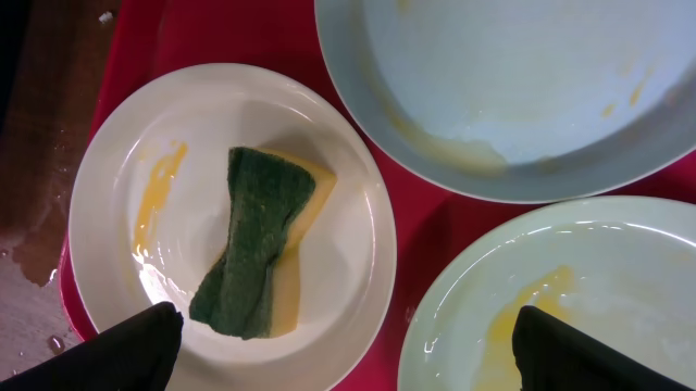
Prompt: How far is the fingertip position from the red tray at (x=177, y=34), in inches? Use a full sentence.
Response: The gap from the gripper tips to the red tray at (x=177, y=34) is around 7.9 in.

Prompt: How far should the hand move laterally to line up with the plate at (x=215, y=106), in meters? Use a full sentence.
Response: Centering the tool tip on the plate at (x=215, y=106) calls for a sideways translation of 0.075 m to the left.

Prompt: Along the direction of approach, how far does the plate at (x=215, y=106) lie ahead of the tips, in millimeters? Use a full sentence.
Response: The forward distance from the fingertips along the approach axis to the plate at (x=215, y=106) is 133 mm.

